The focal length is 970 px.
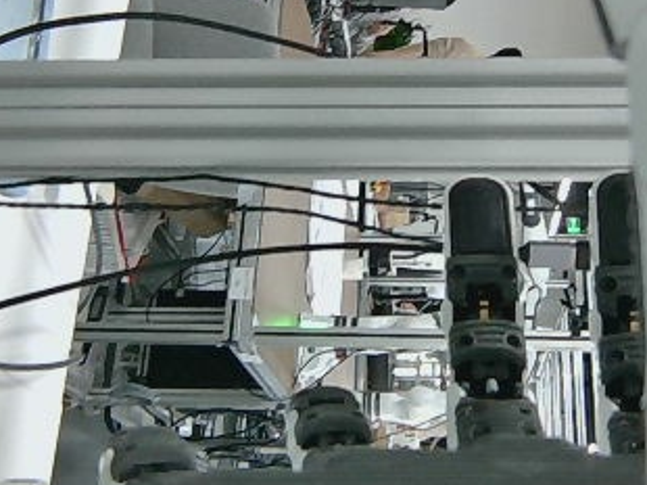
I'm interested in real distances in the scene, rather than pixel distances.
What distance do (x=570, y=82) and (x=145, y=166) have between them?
224 mm

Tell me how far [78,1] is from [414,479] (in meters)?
1.20

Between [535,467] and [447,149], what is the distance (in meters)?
0.38

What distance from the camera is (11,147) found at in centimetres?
51.7

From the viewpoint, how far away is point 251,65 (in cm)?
51.6

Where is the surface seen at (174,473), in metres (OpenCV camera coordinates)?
(-0.019, 0.029, 0.125)

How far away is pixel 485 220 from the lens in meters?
0.25

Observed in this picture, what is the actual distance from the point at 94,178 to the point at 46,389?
2.327 ft

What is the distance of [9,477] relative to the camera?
42.55 inches

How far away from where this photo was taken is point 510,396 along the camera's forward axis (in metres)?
0.23

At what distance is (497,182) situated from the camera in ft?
0.86

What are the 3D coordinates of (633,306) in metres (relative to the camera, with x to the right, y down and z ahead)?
(0.069, 0.014, 0.213)

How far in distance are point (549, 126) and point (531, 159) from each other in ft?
0.06

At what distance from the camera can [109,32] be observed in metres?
1.34

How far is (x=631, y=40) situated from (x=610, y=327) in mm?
116

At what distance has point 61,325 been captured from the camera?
47.61 inches

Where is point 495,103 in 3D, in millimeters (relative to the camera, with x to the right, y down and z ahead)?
(88, -71, 489)

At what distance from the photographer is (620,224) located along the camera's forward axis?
0.22 m
